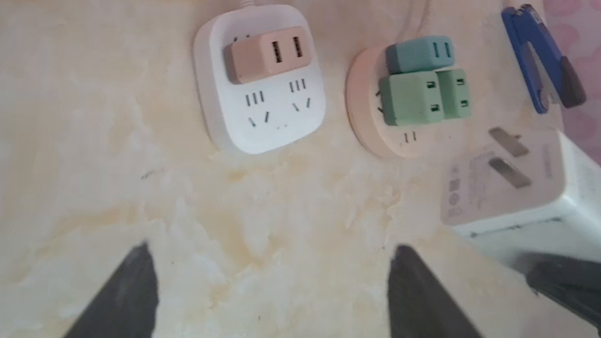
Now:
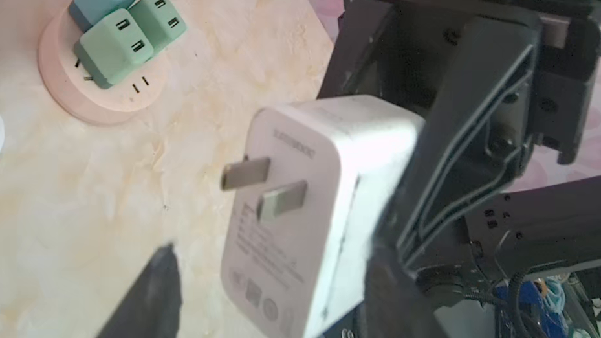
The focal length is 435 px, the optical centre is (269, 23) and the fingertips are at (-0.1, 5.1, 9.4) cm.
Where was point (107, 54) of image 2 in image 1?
[407, 100]
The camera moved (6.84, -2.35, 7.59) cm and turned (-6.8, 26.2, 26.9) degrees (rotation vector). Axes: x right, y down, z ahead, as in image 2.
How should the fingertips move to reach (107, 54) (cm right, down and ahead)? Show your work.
In image 1: (407, 100)
Lens distortion: small
Corrected for the turn = (407, 100) rotated by (6.8, -26.2, -26.9) degrees = (217, 25)
Disparity in x = 217 - 107 = 110 px
Pixels from centre = 217 - 269 = -52 px
Depth = (focal length * move right - pixels from centre * move ahead) / disparity = (435 * 6.84 - (-52) * 7.59) / 110 = (2975.4 - (-394.68)) / 110 = 3370.08 / 110 = 30.6 cm
Right of the camera = (x - centre x) * depth / focal length = (107 - 269) * 30.6 / 435 = -11.4 cm
Down from the camera = (y - centre y) * depth / focal length = (54 - 23) * 30.6 / 435 = 2.2 cm
Offset = (right, down, depth) - fingertips = (-11.4, 2.2, 30.6) - (-0.1, 5.1, 9.4) = (-11.3, -2.9, 21.2) cm
Is that point where the fingertips would close? no
